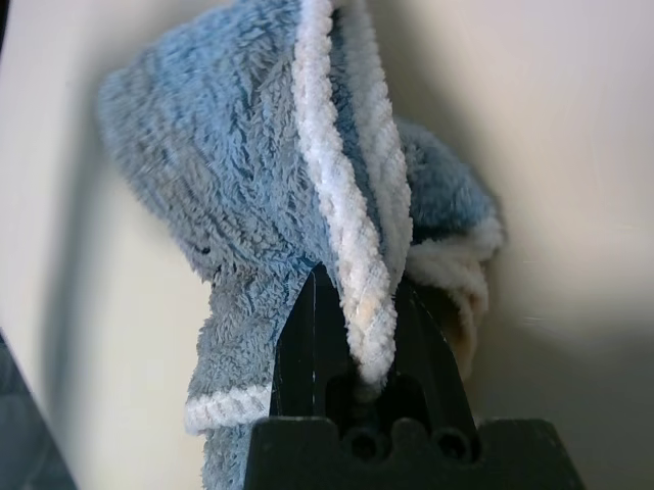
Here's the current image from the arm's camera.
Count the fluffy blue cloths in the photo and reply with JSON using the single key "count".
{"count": 1}

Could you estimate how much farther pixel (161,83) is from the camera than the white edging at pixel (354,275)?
5.1 cm

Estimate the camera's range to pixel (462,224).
9.8 cm

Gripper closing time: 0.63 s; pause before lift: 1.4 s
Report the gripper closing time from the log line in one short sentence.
The gripper closing time is 0.63 s.

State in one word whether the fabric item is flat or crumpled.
Crumpled

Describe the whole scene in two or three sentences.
A fluffy blue-grey cloth with white edging lies bunched up on a pale, smooth surface. A black gripper reaches in from the bottom of the view, with part of the white edging between its fingers. A dark area is visible at the lower left, beyond the edge of the surface.

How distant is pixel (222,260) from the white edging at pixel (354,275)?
6.1 cm

